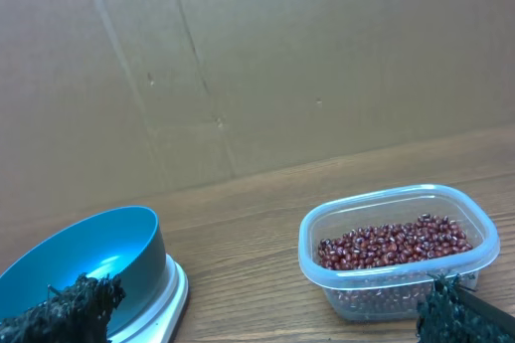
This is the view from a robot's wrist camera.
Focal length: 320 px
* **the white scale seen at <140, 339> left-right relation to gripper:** left
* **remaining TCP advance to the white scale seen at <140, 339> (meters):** 0.143
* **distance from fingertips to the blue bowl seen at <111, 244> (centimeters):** 37.1
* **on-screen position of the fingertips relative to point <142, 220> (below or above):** below
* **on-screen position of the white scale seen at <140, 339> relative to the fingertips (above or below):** below
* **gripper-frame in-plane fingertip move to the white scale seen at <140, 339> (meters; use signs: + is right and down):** (-0.127, 0.198)
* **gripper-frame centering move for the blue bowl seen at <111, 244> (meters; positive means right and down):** (-0.203, 0.172)
